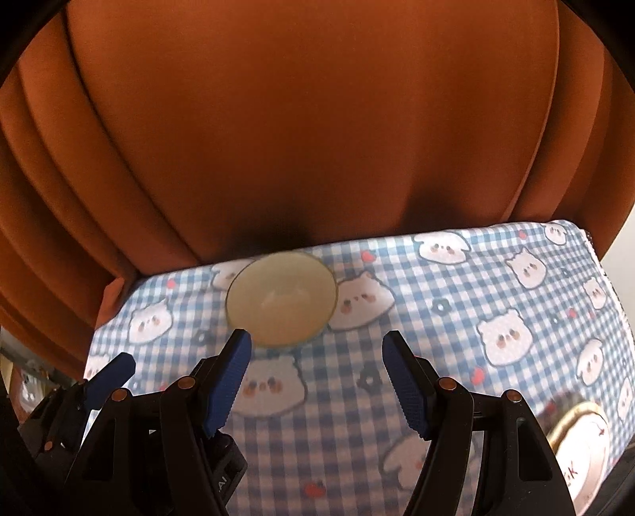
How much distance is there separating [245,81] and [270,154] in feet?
0.314

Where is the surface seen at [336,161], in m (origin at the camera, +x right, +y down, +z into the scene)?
(0.026, -0.136, 0.278)

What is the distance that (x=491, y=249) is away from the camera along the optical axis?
358mm

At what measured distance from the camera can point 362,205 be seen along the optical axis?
0.340 metres

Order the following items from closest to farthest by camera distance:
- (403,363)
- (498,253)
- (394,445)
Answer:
(403,363), (394,445), (498,253)

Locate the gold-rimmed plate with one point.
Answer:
(579, 448)

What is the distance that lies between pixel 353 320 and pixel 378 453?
0.171 metres

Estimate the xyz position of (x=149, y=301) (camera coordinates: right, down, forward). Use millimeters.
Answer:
(-298, 51, 363)

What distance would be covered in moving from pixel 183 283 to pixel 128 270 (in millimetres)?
113

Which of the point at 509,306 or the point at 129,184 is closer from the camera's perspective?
the point at 129,184

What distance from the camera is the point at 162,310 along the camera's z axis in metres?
0.347

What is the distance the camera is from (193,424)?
0.058 metres

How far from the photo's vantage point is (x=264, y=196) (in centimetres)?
31.0

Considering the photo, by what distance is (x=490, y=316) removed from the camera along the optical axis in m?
0.282

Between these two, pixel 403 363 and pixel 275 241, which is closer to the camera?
pixel 403 363

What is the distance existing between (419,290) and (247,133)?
30.2 cm

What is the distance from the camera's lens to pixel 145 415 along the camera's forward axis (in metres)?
0.060

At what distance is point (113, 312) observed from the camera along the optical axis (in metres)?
0.340
